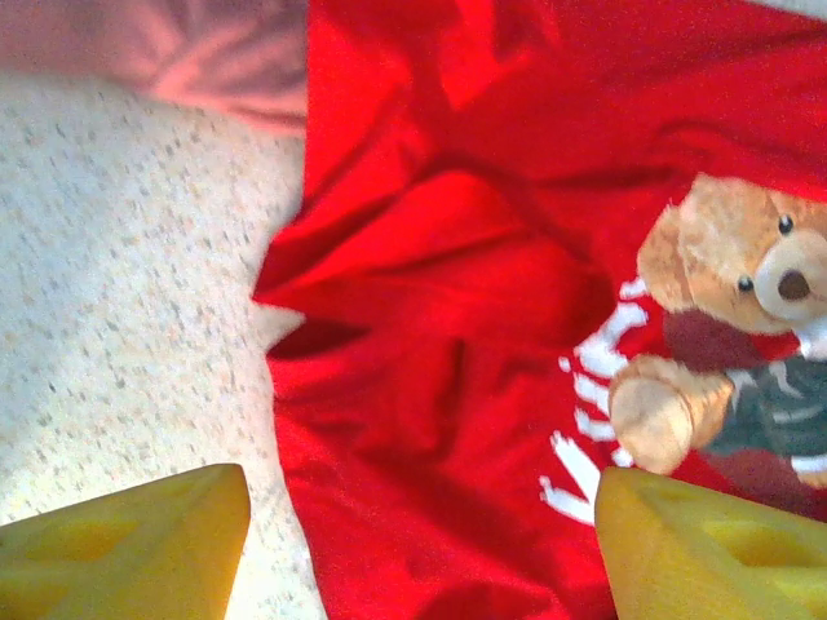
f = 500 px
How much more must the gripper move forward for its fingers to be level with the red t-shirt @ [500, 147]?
Roughly 15.8 centimetres ahead of the tips.
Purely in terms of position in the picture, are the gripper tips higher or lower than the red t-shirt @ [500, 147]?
In the picture, the gripper tips appear lower than the red t-shirt @ [500, 147].
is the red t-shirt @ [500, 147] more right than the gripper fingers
Yes
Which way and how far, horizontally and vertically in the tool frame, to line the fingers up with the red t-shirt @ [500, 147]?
Go 3.3 centimetres right and 3.6 centimetres up.
